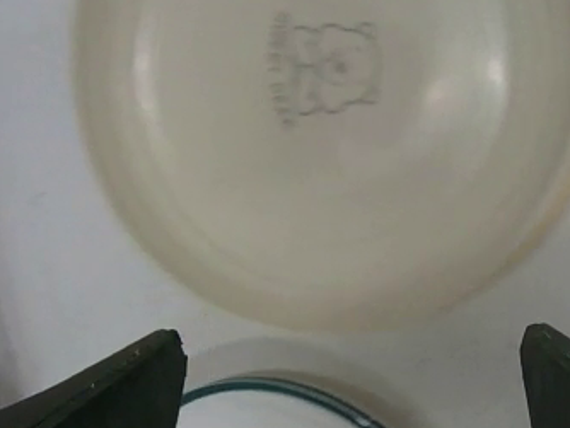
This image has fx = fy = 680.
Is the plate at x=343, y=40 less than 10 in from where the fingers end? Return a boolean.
true
